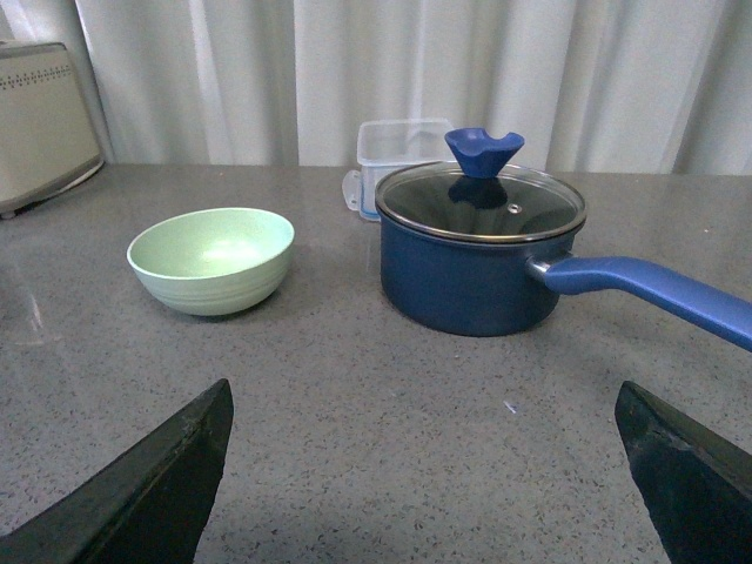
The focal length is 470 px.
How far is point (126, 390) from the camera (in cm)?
31.6
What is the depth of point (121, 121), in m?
0.728
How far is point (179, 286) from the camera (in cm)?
34.0
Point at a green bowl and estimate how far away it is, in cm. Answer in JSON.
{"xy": [217, 261], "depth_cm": 44.1}
